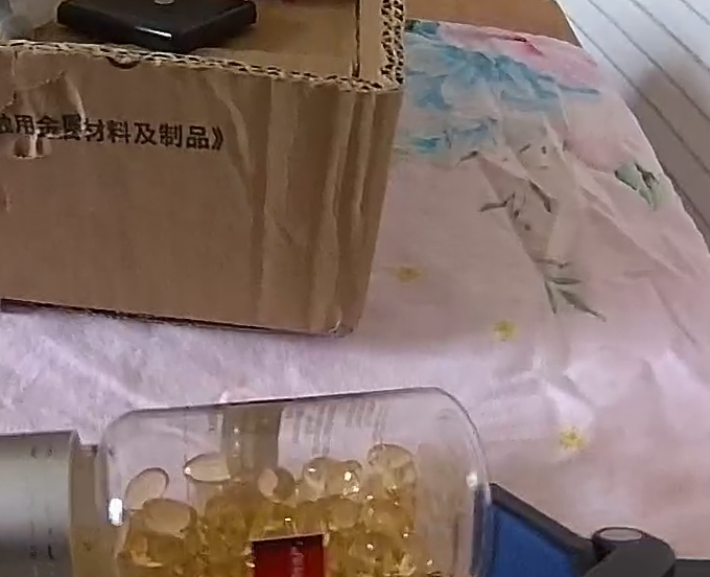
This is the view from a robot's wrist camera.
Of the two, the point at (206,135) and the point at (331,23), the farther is the point at (331,23).
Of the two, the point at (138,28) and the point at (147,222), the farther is the point at (138,28).
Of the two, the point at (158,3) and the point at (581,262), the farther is the point at (158,3).
